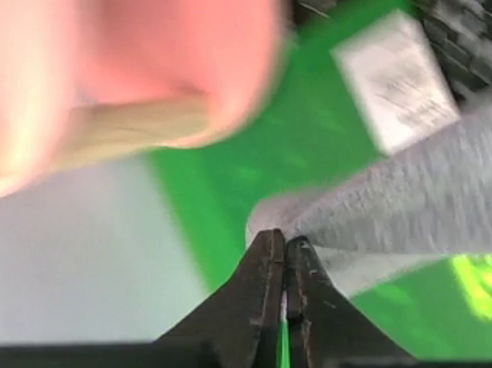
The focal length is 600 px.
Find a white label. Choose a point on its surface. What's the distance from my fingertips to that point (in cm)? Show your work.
Where the fingertips would meet: at (287, 245), depth ≈ 14.9 cm
White label: at (390, 70), depth ≈ 35.9 cm
Ahead = object depth - fingertip depth = 35.9 - 14.9 = 21.0 cm
Right of the fingertips ≈ 5.9 cm
Down from the fingertips ≈ -7.8 cm
Straight-line distance = sqrt(ahead^2 + right^2 + down^2) = sqrt(21.0^2 + 5.9^2 + (-7.8)^2) = 23.2 cm
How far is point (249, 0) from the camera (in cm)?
37.7
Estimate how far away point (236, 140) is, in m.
0.437
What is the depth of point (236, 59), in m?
0.391
